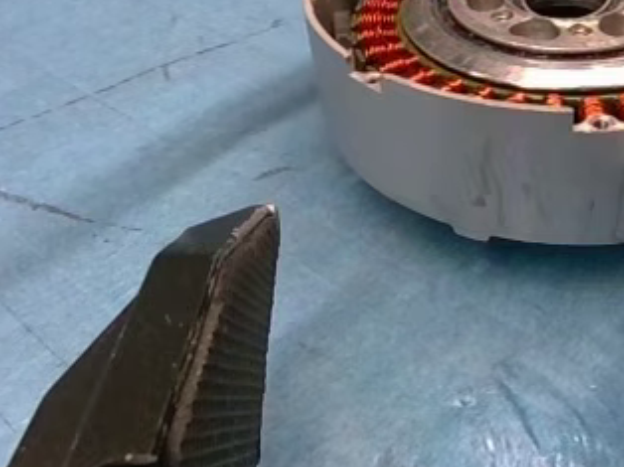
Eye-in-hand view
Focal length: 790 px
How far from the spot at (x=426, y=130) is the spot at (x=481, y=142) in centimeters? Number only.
0.9
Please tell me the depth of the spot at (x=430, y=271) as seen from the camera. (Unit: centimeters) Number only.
12.8
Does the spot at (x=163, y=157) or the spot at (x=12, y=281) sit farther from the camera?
spot at (x=163, y=157)
